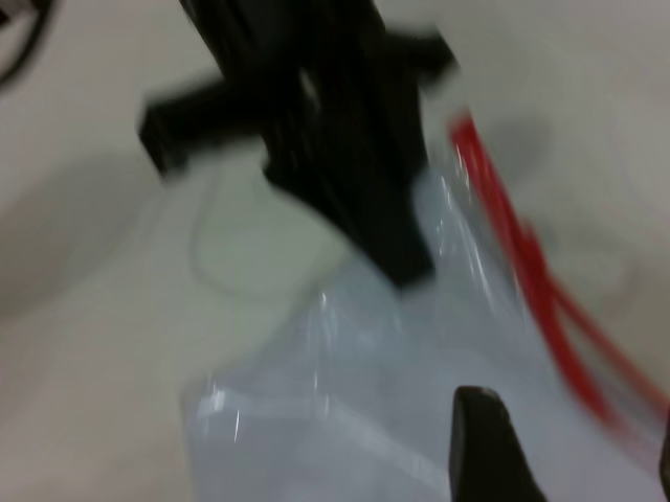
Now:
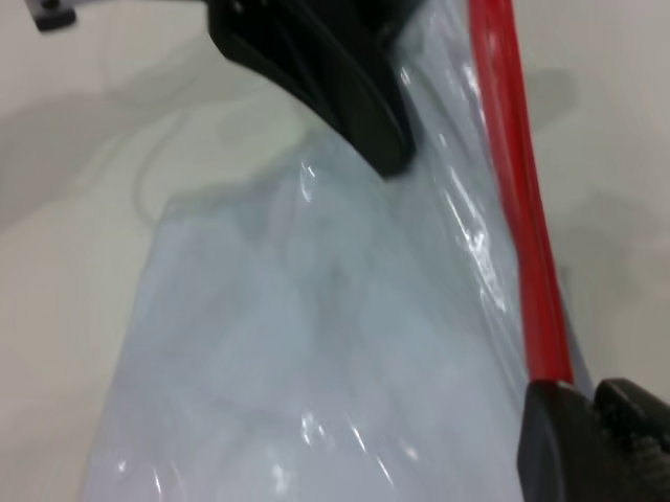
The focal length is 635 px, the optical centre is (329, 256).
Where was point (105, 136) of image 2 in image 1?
[161, 219]
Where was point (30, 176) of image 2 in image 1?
[96, 258]
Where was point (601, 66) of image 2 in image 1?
[598, 155]
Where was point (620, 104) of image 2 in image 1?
[617, 191]
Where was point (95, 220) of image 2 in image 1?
[164, 300]
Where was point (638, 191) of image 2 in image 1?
[637, 272]
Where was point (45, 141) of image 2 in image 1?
[105, 224]
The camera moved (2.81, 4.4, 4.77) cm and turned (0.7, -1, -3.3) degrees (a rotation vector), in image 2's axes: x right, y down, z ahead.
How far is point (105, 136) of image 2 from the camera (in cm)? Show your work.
In image 1: (161, 219)
Lens distortion: small
Without the rotation = (161, 219) rotated by (-0.7, 1, 3.3) degrees = (175, 218)
Disparity in y = 218 − 136 = 82 px
Pixels from centre = 218 − 256 = -38 px
Depth = (focal length × move down − pixels from centre × move ahead) ÷ disparity = (635 × 4.4 − (-38) × 4.77) ÷ 82 = (2794 − (-181.26)) ÷ 82 = 2975.26 ÷ 82 = 36.3 cm
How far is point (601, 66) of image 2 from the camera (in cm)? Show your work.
In image 1: (598, 155)
Lens distortion: small
Without the rotation = (598, 155) rotated by (-0.7, 1, 3.3) degrees = (616, 178)
Disparity in y = 178 − 66 = 112 px
Pixels from centre = 178 − 256 = -78 px
Depth = (focal length × move down − pixels from centre × move ahead) ÷ disparity = (635 × 4.4 − (-78) × 4.77) ÷ 112 = (2794 − (-372.06)) ÷ 112 = 3166.06 ÷ 112 = 28.3 cm
